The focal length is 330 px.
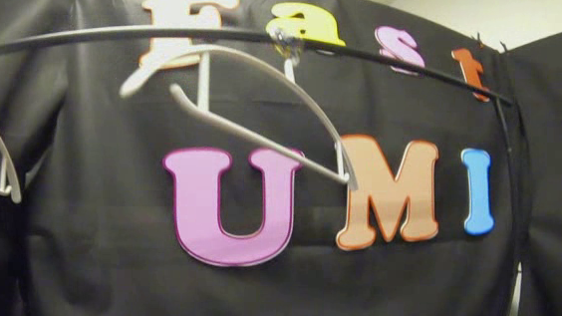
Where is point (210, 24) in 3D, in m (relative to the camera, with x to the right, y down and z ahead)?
(-0.167, -0.415, 0.775)

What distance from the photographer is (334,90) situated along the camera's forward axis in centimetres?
80.0

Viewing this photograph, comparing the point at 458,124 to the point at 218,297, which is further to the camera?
the point at 458,124

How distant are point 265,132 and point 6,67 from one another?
580mm

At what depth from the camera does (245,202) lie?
0.69 metres

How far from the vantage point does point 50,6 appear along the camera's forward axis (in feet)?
1.84

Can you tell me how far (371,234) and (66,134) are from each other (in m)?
0.76

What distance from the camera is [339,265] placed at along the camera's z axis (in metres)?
0.69

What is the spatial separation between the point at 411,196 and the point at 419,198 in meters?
0.03

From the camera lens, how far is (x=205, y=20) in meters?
0.78

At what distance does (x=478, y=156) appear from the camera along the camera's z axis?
0.85 m

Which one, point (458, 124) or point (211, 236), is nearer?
point (211, 236)

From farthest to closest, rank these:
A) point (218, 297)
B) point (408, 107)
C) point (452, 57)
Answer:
1. point (452, 57)
2. point (408, 107)
3. point (218, 297)

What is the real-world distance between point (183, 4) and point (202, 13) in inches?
2.81

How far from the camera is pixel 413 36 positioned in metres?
0.97

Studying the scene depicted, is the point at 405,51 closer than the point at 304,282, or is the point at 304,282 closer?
the point at 304,282

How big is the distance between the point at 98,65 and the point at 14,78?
270mm

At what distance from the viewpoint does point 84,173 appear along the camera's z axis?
603 millimetres

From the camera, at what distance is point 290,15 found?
0.85 m

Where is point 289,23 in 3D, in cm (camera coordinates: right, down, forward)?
(3.9, -43.9, 83.9)

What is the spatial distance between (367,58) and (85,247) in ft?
2.13

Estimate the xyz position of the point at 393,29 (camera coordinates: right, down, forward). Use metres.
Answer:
(0.386, -0.503, 0.950)

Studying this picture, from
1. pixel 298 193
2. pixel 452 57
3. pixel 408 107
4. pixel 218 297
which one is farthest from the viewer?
pixel 452 57
